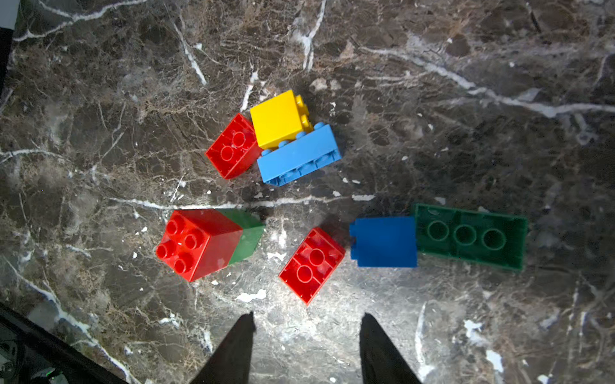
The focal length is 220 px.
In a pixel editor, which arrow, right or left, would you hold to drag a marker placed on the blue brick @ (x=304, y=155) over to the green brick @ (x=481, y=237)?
right
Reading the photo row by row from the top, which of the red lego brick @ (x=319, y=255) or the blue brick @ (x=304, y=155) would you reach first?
the blue brick
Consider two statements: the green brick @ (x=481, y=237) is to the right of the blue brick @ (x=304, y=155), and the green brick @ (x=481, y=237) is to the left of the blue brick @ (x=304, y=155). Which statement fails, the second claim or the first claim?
the second claim
